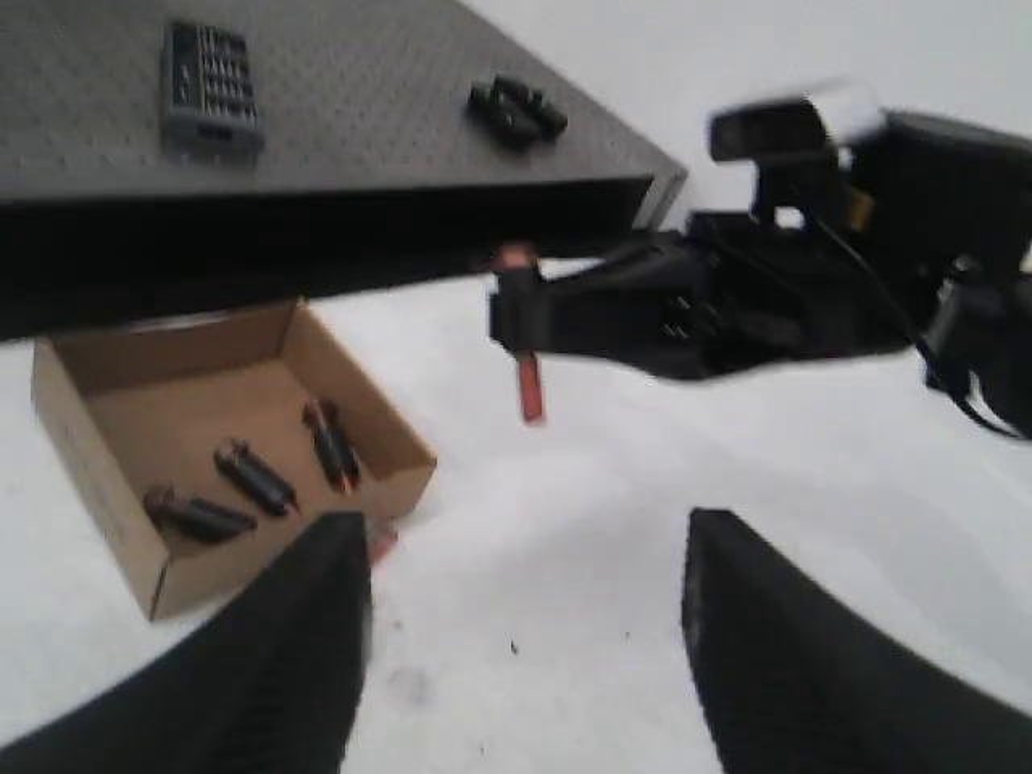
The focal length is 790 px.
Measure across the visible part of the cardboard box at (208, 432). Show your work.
Physical size ≈ 15.3 cm
Edges: (79, 488), (359, 367)
Size in the image = √((359 - 79)² + (488 - 367)²) = 305 px
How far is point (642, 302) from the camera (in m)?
0.305
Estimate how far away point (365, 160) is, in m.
0.660
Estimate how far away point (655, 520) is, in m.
0.537
